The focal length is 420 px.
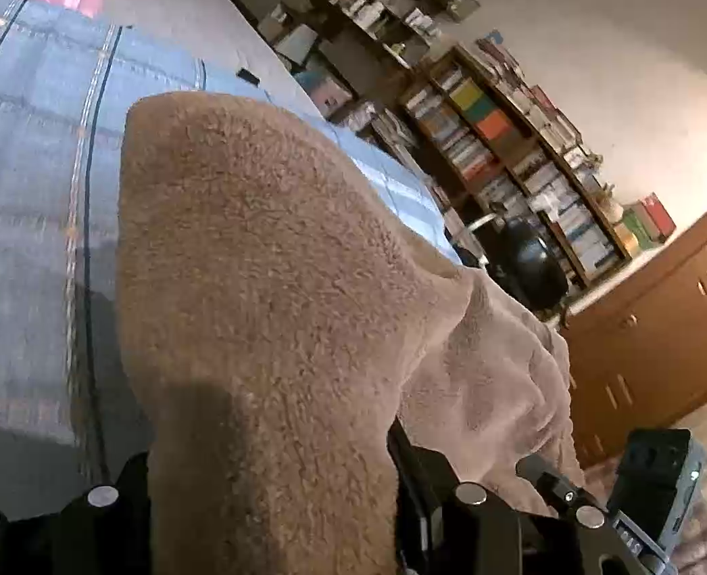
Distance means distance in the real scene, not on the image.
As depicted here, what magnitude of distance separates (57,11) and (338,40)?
10.721ft

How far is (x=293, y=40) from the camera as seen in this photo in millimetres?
2961

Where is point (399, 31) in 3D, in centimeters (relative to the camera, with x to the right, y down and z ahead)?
(41.0, -188.5, 266.4)

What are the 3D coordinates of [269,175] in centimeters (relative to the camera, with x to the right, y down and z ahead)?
(-2.3, -3.2, 11.5)

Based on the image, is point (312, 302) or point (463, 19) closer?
point (312, 302)

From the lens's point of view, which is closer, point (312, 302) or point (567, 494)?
point (312, 302)

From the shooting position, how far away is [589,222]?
191.9 centimetres

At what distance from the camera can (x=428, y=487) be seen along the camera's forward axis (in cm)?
8.7

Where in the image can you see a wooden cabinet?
(694,329)

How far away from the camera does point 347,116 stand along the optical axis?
259.2cm

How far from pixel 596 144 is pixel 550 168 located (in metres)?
0.33

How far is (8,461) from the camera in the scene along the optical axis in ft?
0.42

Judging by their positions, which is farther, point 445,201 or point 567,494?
point 445,201

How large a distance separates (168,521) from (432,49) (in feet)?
10.27

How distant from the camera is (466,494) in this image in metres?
0.08

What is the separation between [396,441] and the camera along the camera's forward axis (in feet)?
0.33

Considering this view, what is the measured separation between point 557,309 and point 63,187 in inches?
76.02

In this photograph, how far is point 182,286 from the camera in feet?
0.30
